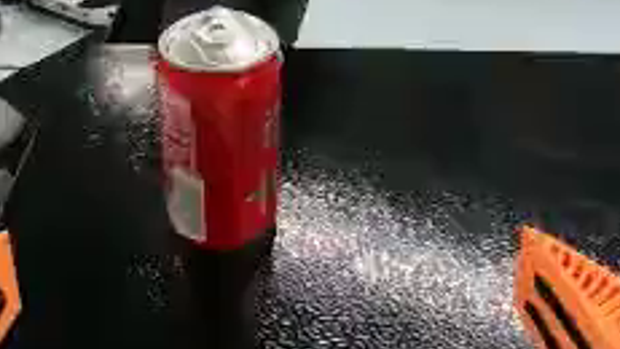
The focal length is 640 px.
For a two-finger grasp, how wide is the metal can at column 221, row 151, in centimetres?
Probably around 5.2 cm.
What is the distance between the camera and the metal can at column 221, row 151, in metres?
It's about 0.280 m away.
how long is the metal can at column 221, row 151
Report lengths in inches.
Somewhere around 4.5 in.
